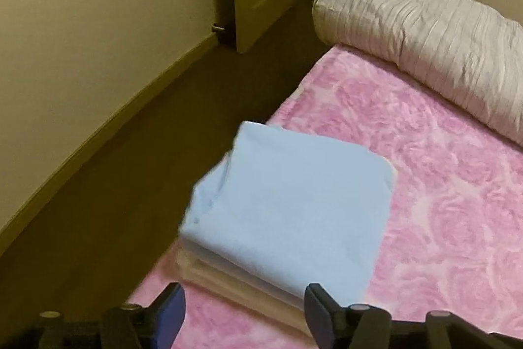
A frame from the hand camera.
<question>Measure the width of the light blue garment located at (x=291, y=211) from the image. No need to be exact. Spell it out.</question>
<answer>Two hundred fifty-one millimetres.</answer>
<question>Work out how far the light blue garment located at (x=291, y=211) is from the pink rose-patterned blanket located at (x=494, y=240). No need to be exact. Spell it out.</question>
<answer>Three hundred ninety-six millimetres.</answer>
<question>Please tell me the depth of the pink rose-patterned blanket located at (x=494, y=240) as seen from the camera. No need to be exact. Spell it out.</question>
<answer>Five hundred forty-two millimetres.</answer>
